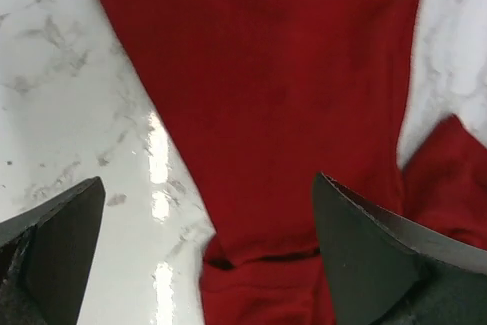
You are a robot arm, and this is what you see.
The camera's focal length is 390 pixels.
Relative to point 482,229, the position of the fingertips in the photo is higher.
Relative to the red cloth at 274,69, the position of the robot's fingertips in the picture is lower.
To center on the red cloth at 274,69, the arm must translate right.
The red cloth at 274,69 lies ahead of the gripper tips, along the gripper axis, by 9 cm.
